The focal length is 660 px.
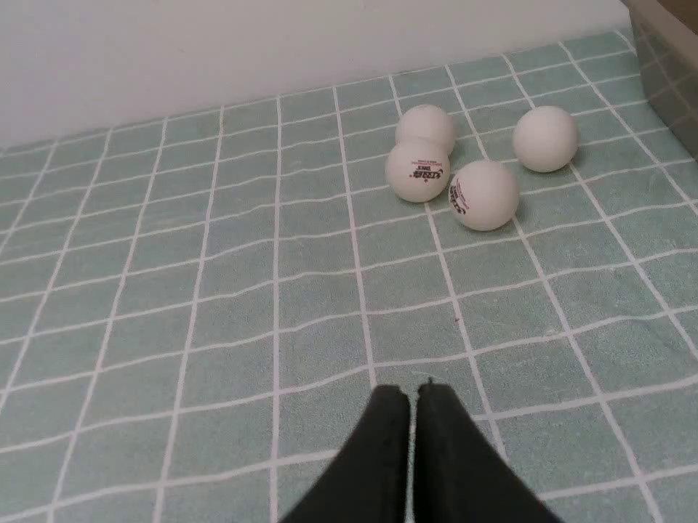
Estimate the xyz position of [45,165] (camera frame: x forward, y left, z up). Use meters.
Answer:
(0.535, 0.236, 0.075)

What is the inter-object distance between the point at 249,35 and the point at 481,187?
27.2cm

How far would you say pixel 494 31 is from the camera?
54.1 cm

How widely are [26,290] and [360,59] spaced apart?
1.005 feet

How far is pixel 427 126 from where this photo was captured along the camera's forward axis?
0.42 metres

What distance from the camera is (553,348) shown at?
0.970 ft

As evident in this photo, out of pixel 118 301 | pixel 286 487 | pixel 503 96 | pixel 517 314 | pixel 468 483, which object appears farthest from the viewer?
pixel 503 96

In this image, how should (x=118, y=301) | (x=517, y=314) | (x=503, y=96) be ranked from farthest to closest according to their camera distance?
(x=503, y=96), (x=118, y=301), (x=517, y=314)

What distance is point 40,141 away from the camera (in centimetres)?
57.1

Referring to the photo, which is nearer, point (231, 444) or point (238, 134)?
point (231, 444)

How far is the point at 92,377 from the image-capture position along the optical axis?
0.34 metres

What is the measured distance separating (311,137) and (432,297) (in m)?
0.20

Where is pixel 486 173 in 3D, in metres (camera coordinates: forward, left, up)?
(0.355, -0.075, 0.048)

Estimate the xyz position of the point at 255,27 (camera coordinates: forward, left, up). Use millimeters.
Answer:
(528, 73, 184)

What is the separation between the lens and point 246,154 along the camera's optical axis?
0.49 meters

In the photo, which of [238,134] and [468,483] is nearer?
[468,483]

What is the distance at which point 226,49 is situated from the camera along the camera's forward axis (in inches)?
21.14

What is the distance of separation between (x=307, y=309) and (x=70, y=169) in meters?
0.27

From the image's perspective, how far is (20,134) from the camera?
0.57 metres

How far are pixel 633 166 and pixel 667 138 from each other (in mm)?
39

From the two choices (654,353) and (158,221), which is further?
(158,221)

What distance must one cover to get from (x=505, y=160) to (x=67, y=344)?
28.1 cm

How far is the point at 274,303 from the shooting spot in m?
0.36
